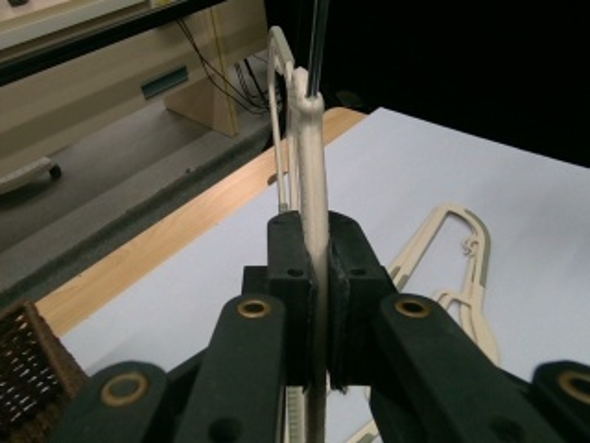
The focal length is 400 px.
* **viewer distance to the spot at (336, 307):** 3.2 inches
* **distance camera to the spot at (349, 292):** 3.1 inches
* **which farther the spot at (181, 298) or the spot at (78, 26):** the spot at (78, 26)
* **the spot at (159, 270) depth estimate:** 19.2 inches
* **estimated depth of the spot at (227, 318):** 2.6 inches
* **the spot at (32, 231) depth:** 58.0 inches
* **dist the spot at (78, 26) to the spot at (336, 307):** 57.5 inches
